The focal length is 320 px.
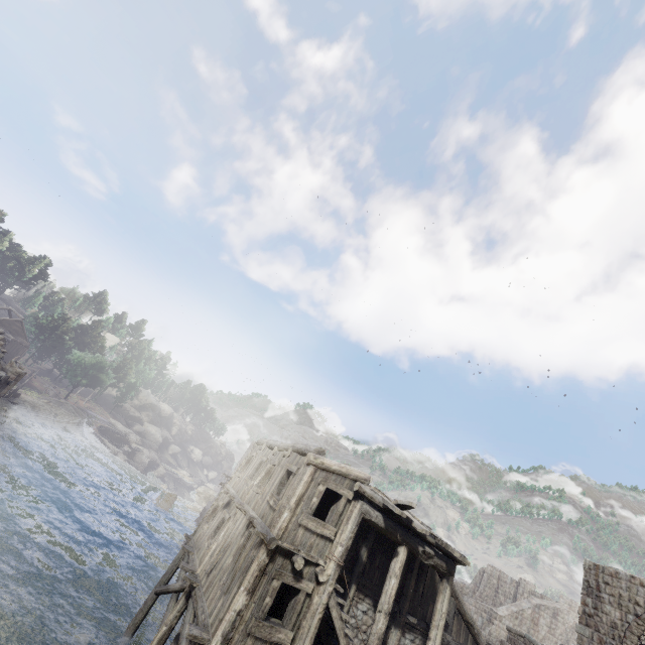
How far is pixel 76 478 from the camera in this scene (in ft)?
107

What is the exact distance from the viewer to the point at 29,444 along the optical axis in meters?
32.3

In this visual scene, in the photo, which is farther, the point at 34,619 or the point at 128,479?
the point at 128,479

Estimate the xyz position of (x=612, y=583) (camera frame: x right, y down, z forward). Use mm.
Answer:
(14178, 12748, 15781)

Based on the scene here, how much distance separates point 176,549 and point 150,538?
258cm

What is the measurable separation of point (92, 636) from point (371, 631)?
1292 cm

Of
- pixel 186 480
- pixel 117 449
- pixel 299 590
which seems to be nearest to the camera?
pixel 299 590

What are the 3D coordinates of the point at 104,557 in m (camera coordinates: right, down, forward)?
(-14.36, 15.48, 21.22)

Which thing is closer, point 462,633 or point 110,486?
point 462,633

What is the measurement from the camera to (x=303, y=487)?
10555mm

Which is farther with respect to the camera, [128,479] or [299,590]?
[128,479]

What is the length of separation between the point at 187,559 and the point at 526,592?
43.5 meters

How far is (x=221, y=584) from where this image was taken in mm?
10375

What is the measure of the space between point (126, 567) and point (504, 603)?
43818 mm

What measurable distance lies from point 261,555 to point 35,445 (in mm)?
37082

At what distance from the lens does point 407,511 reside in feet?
41.3

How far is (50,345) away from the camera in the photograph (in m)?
70.8

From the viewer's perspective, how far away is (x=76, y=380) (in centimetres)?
6344

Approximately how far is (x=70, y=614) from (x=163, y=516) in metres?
25.1

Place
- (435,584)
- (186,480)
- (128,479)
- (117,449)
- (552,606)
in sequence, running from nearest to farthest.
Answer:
(435,584) < (552,606) < (128,479) < (117,449) < (186,480)

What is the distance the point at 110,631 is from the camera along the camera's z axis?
15.1 meters

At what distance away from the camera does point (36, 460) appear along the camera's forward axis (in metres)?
29.9

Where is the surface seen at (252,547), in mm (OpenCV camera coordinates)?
(-2223, 7148, 10234)
